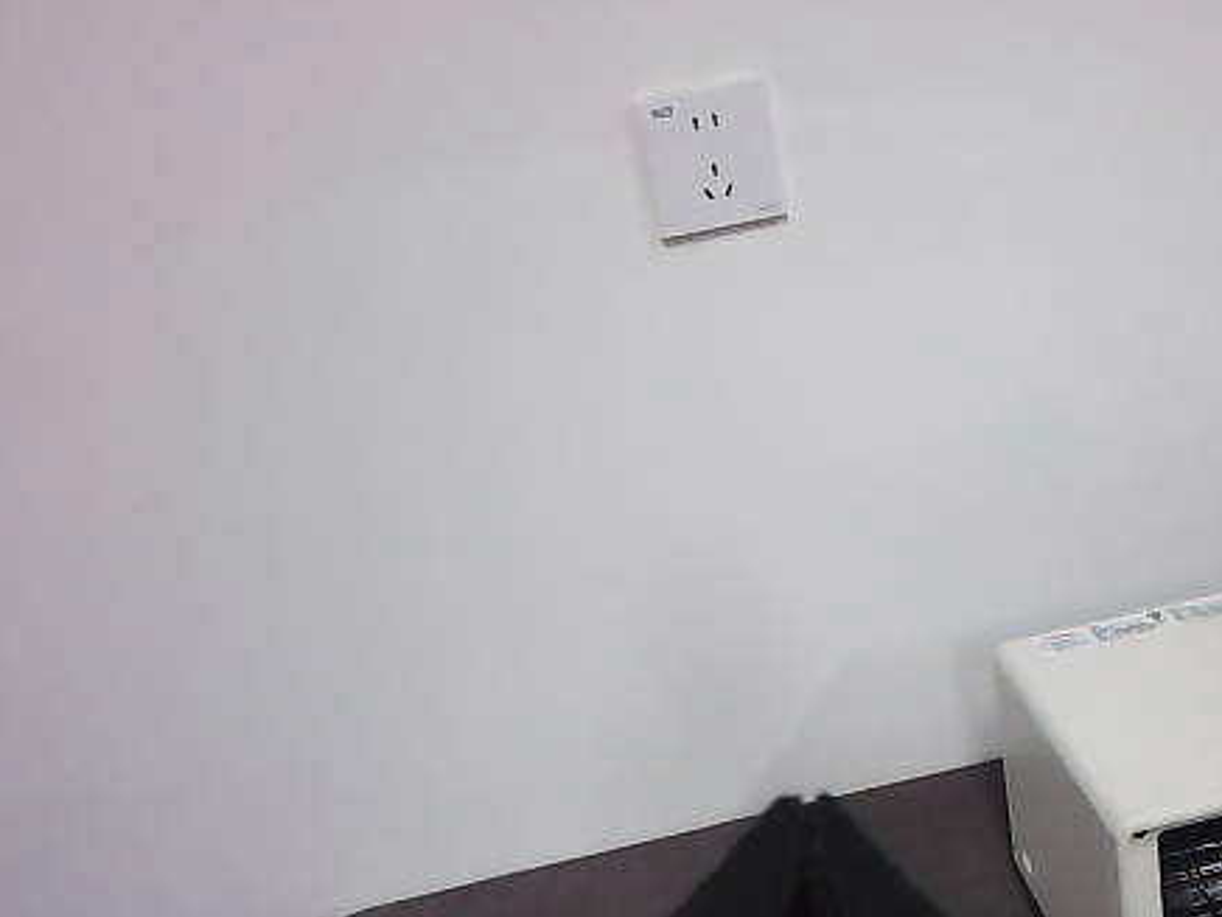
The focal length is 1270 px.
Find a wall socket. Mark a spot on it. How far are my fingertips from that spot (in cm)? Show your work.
Where the fingertips would meet: at (813, 888), depth ~ 12.3 cm
Wall socket: at (710, 138), depth ~ 82.6 cm
Forward = object depth - fingertip depth = 82.6 - 12.3 = 70.3 cm
Right of the fingertips ~ -6.1 cm
Down from the fingertips ~ -31.7 cm
Total distance = sqrt(forward**2 + right**2 + down**2) = sqrt(70.3**2 + (-6.1)**2 + (-31.7)**2) = 77.4 cm
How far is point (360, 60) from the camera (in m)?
0.775
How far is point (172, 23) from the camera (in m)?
0.752
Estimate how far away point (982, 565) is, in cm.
98.8
